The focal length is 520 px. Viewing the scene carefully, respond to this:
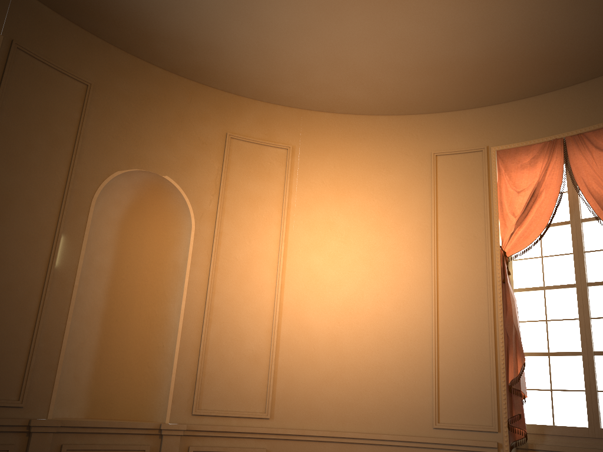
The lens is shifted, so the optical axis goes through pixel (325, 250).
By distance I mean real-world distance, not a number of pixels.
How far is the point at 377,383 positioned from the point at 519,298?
1609mm

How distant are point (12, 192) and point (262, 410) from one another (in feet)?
9.16

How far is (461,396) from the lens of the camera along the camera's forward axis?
4806mm

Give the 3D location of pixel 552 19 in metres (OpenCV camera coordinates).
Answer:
(1.88, -1.91, 4.32)

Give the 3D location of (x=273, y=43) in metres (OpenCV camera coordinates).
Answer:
(-0.48, -1.90, 4.80)

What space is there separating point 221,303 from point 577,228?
3449mm

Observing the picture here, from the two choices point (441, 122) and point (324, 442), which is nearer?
point (324, 442)

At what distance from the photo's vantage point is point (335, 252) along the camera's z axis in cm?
539

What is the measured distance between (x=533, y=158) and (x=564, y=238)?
0.84 meters

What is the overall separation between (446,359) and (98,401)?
10.5 feet

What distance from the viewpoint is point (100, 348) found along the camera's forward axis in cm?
479

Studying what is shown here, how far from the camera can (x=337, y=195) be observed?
18.3 ft

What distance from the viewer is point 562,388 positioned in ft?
15.3

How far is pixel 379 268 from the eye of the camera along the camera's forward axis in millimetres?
5327

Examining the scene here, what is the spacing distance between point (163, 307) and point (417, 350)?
97.6 inches

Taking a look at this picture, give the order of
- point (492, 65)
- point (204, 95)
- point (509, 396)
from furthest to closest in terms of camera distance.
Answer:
point (204, 95) → point (492, 65) → point (509, 396)

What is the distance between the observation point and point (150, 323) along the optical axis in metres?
4.99

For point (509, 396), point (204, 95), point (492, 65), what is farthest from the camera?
point (204, 95)

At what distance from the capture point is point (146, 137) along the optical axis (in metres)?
5.00

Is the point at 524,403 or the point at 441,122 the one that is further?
the point at 441,122

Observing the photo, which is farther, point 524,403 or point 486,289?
point 486,289

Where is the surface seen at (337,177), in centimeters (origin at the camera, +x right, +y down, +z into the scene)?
(12, -78, 563)

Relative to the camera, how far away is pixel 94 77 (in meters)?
4.76
